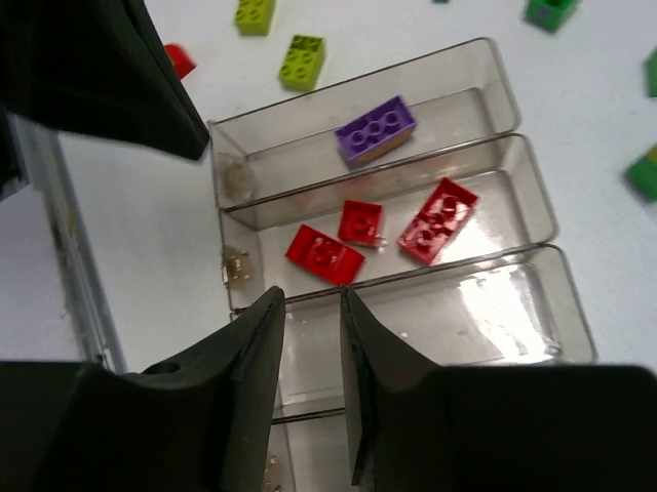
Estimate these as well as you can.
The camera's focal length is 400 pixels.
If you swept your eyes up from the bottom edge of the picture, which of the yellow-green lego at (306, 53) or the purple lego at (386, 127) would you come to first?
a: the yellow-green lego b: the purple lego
b
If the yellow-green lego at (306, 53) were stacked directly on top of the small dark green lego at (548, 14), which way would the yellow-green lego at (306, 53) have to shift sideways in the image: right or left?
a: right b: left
a
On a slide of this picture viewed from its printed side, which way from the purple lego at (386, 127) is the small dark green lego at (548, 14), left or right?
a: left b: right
b
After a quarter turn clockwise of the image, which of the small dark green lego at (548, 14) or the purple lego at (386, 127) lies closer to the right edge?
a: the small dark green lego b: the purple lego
a
